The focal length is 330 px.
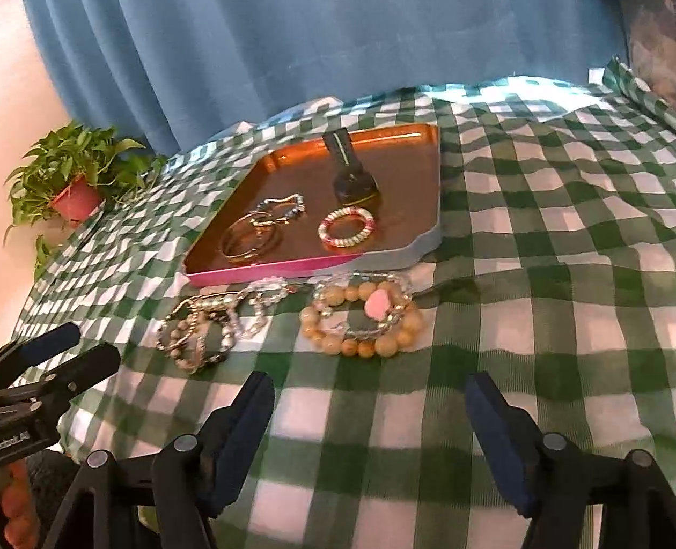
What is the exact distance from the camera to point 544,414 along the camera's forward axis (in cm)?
12.4

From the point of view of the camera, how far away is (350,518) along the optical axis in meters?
0.124

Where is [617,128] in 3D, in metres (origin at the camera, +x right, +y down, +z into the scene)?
(0.357, -0.200, 0.283)

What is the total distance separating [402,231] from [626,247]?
0.178 meters

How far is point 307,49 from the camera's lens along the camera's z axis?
1.738ft

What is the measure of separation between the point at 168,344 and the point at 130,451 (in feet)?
0.328

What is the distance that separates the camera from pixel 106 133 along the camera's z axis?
2.031 ft

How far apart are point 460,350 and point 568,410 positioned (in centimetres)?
6.9

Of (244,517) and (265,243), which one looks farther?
(265,243)

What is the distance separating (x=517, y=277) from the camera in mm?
173

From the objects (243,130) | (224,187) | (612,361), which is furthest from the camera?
(243,130)

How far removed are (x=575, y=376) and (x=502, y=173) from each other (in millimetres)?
213

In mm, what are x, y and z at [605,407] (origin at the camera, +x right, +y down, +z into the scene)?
(130, 65, 112)

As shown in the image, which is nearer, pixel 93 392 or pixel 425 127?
pixel 93 392

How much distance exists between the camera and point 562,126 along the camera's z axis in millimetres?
313

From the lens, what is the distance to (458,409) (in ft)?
0.475

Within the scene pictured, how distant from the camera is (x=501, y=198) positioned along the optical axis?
0.825 ft

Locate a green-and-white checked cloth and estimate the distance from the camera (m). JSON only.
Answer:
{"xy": [586, 312], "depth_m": 0.148}
